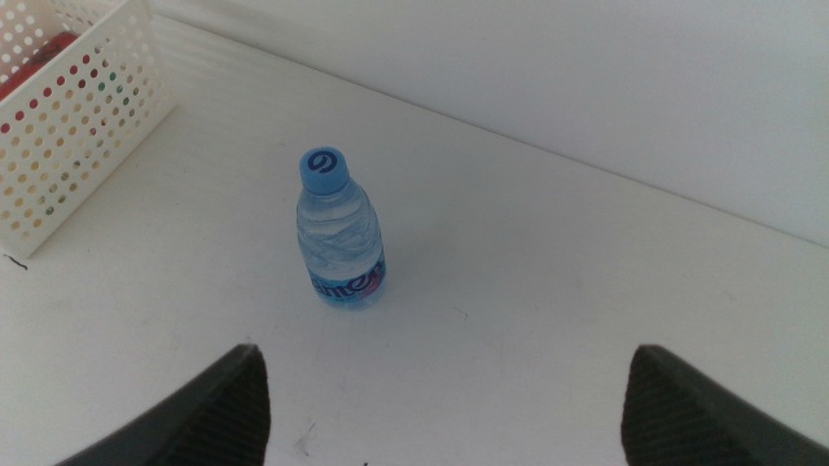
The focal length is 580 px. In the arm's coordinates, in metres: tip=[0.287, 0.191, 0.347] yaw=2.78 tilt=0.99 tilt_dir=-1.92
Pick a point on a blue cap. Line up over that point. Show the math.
Blue cap: pixel (324, 170)
Spot straight below the gripper: below the image
Gap right in the image ~ -0.071 m
Gap up in the image ~ 0.222 m
Image right, in the arm's axes = (cos(yaw), sin(yaw)) = (cos(2.78), sin(2.78)) = (-0.935, 0.354)
Image up, in the arm's axes = (-sin(yaw), cos(yaw)) = (-0.354, -0.935)
Move = gap right * image right + gap up * image up = -0.071 * (-0.935, 0.354) + 0.222 * (-0.354, -0.935) = (-0.012, -0.233) m
Goal = tip + move = (0.287, 0.191) + (-0.012, -0.233) = (0.275, -0.042) m
Distance to move = sqrt((-0.012)**2 + (-0.233)**2) = 0.233 m
Lined up before moving (within 0.02 m)? 0.233 >= 0.02, so no
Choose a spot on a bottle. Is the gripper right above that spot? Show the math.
Bottle: pixel (338, 227)
Spot straight below the gripper: below the image
Gap right in the image ~ -0.067 m
Gap up in the image ~ 0.212 m
Image right, in the arm's axes = (cos(yaw), sin(yaw)) = (cos(2.78), sin(2.78)) = (-0.935, 0.354)
Image up, in the arm's axes = (-sin(yaw), cos(yaw)) = (-0.354, -0.935)
Move = gap right * image right + gap up * image up = -0.067 * (-0.935, 0.354) + 0.212 * (-0.354, -0.935) = (-0.012, -0.222) m
Goal = tip + move = (0.287, 0.191) + (-0.012, -0.222) = (0.275, -0.031) m
Distance to move = sqrt((-0.012)**2 + (-0.222)**2) = 0.222 m
Lined up (within 0.02 m)? 0.222 >= 0.02, so no
